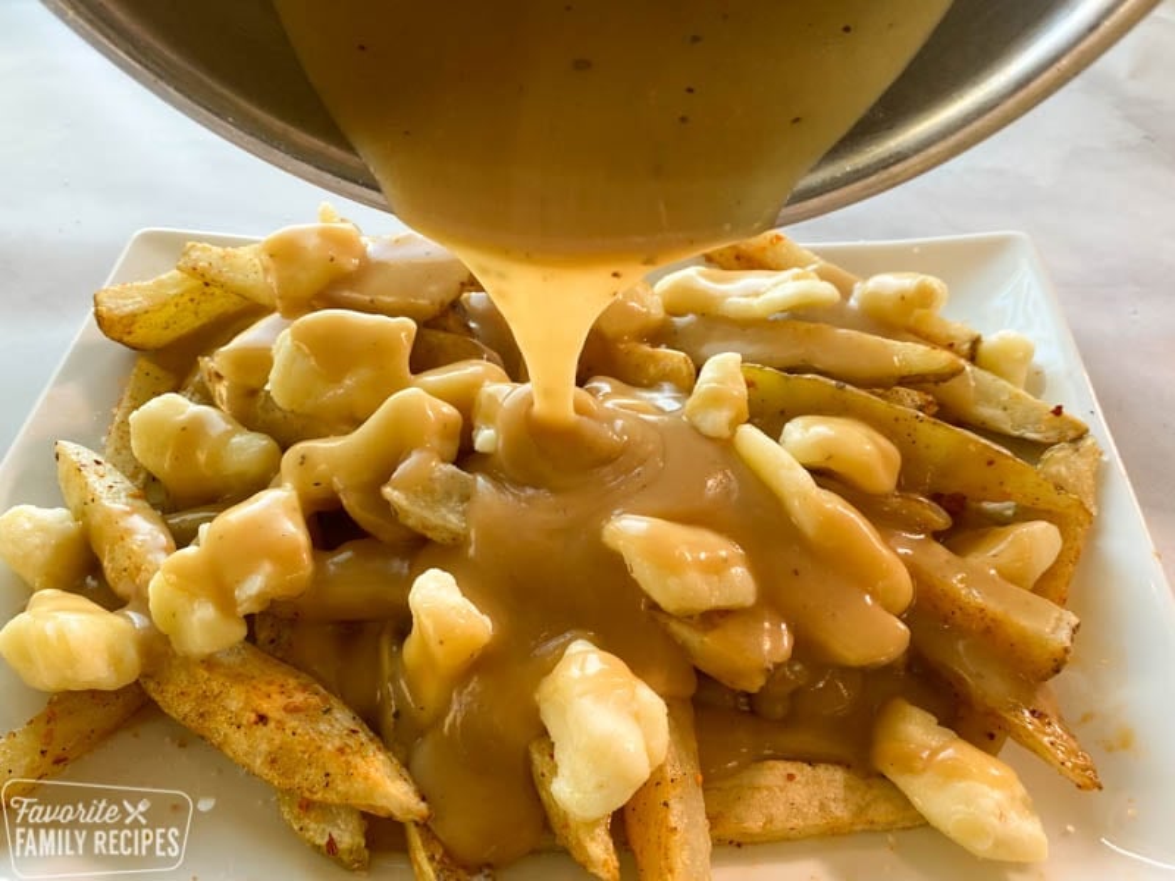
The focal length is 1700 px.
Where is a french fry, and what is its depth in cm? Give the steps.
Location: (934, 460)
Opposite edges: (746, 366), (1084, 536)
Apparent size = √((1084 - 746)² + (536 - 366)²) = 378 px
True size ≈ 8.9 cm
Depth = focal length · true size / apparent size = 1700 · 8.9 / 378 = 40.0 cm
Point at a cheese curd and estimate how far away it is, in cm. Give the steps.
Location: (829, 521)
Opposite edges: (740, 428), (908, 604)
Apparent size = √((908 - 740)² + (604 - 428)²) = 243 px
True size ≈ 5.2 cm
Depth = focal length · true size / apparent size = 1700 · 5.2 / 243 = 36.4 cm
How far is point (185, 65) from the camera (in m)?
0.29
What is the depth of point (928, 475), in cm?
40.0
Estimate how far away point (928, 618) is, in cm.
38.1
